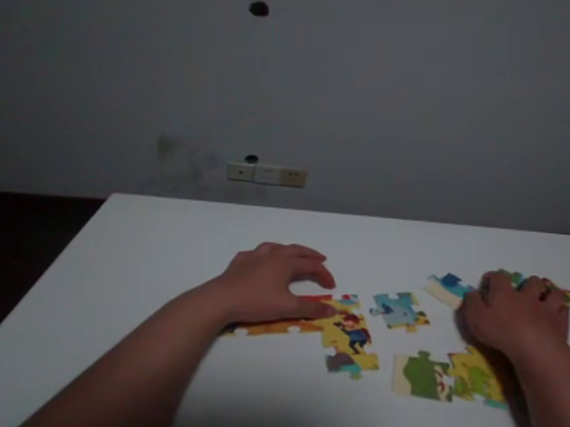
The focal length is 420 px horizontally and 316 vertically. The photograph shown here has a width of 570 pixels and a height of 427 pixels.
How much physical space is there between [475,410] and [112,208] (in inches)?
20.74

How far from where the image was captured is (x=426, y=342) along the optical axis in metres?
0.42

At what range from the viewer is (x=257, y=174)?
140.7 centimetres

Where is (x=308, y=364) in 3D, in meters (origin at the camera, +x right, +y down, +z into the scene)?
(0.023, 0.190, 0.391)

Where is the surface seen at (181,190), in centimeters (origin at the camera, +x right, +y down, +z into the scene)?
(-32.4, -9.3, 140.9)

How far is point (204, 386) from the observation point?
369 millimetres

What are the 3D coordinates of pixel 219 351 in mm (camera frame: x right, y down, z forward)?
(-60, 172, 402)

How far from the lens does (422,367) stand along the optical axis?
0.39 m

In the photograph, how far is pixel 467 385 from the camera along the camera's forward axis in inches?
14.60

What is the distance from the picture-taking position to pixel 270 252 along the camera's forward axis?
1.539 feet

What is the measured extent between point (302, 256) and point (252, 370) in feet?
0.52

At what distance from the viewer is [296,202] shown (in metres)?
1.50

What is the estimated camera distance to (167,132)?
52.15 inches

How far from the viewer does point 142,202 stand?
1.961 feet

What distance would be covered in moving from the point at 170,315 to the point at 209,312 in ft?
0.11

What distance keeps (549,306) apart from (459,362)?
0.419ft
